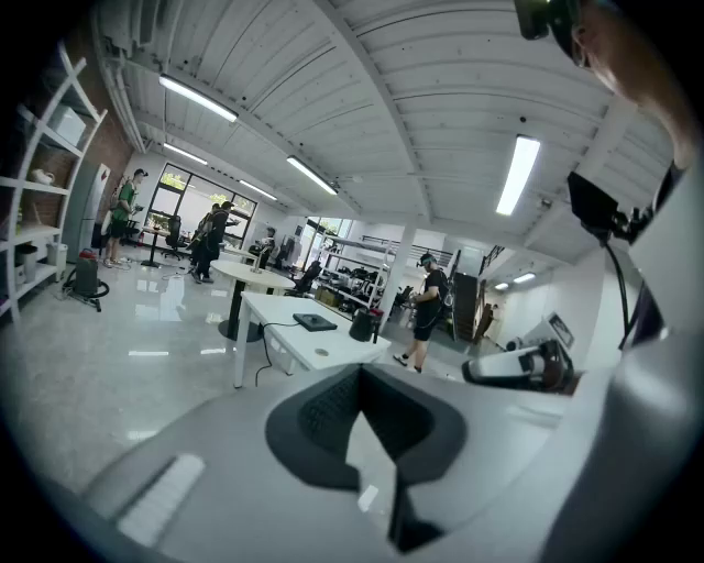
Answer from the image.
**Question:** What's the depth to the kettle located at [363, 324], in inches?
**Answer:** It's roughly 33.8 inches from the lens.

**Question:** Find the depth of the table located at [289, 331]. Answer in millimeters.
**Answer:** The table located at [289, 331] sits about 681 millimeters away.

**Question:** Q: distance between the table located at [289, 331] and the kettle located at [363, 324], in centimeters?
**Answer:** That's roughly 37.3 centimeters.

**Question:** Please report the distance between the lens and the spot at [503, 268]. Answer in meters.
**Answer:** Its depth is about 3.789 meters.

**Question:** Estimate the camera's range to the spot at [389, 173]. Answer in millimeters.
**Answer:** Close to 2302 millimeters.

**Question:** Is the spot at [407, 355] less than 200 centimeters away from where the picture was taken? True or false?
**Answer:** false

